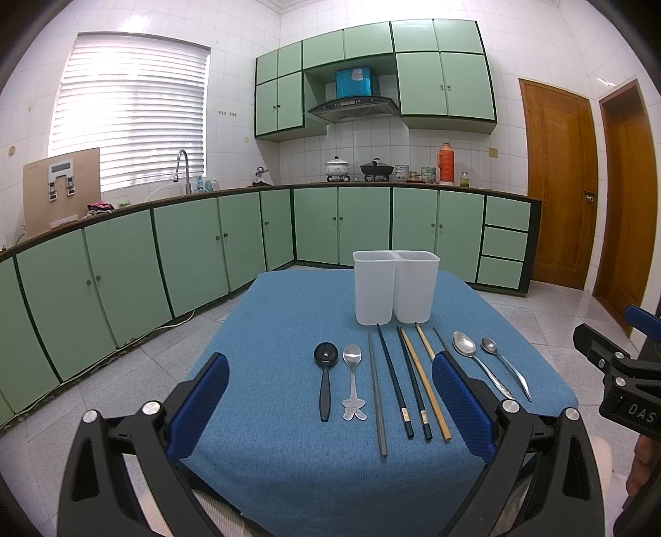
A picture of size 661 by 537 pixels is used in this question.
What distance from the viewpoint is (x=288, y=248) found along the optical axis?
7.723 ft

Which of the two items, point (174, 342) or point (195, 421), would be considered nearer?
point (195, 421)

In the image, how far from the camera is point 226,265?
1.676 m

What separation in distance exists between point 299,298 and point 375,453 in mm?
389

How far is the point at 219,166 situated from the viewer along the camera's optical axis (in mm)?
2033

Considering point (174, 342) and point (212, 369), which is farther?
point (174, 342)

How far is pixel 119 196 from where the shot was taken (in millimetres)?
1260

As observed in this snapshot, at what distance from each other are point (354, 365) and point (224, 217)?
1.562m

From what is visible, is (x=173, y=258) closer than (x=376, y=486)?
No

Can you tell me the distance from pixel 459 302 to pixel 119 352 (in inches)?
63.01

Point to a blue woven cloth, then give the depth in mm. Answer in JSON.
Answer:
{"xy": [289, 475], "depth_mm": 188}

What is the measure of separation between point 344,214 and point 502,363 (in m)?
1.903

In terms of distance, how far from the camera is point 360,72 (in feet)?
5.677

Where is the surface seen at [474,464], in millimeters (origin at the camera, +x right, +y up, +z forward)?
(148, -188, 176)

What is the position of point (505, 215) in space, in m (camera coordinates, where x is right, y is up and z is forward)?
(1.272, 0.477, 1.471)

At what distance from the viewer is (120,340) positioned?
1.019 m

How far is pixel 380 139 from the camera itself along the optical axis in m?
2.182

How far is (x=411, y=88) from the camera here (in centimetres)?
150.8
